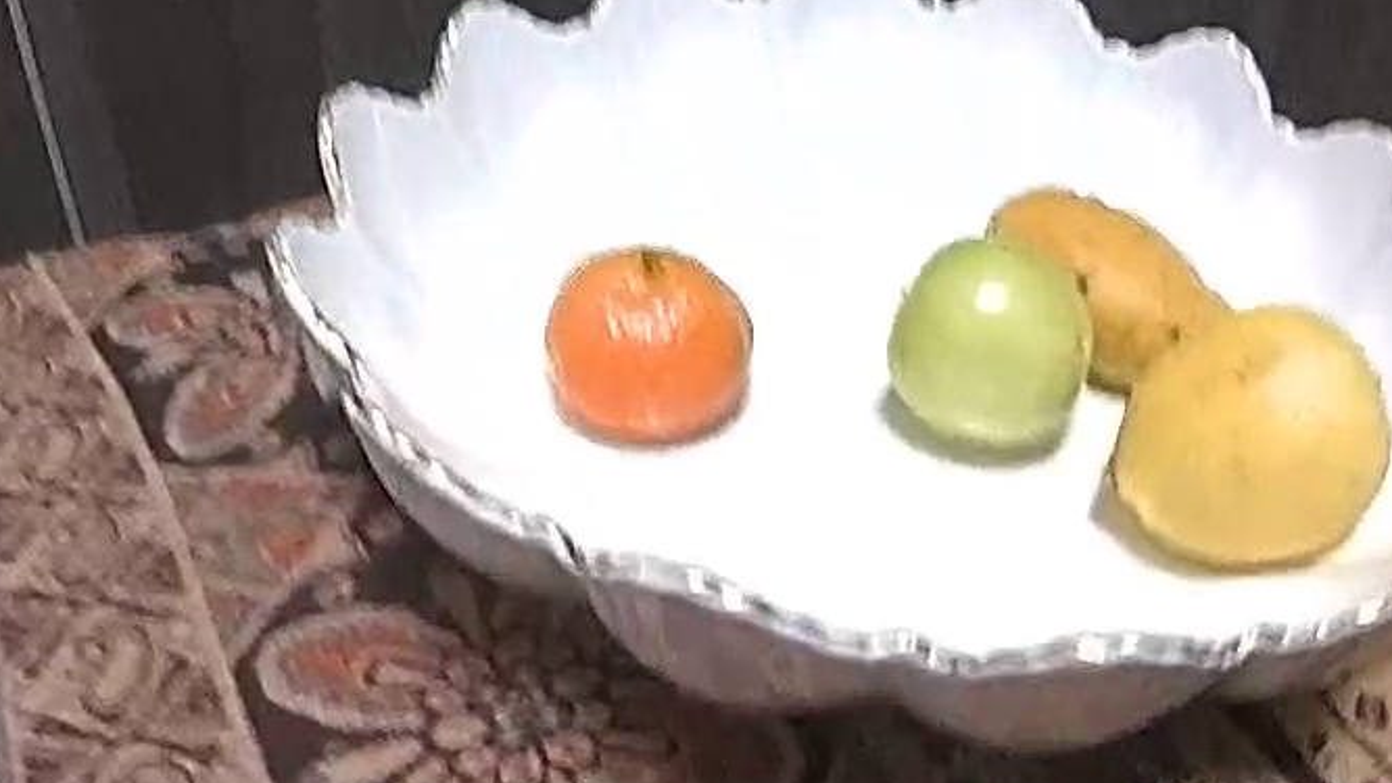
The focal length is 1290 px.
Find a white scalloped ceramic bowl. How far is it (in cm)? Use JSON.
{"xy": [760, 76], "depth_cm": 36.0}
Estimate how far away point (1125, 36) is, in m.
0.494
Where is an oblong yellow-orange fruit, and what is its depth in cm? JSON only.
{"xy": [1111, 270], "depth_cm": 28.6}
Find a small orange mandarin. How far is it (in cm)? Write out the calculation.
Position in the image: (650, 345)
Opposite edges: (545, 348), (750, 348)
Size in the image = 750 - 545 = 205 px
True size ≈ 4.6 cm
Depth = focal length × true size / size in the image = 1290 × 4.6 / 205 = 28.9 cm
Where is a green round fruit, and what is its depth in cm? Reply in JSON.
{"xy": [990, 345], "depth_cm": 26.1}
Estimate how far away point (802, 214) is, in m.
0.351
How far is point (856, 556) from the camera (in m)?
0.269
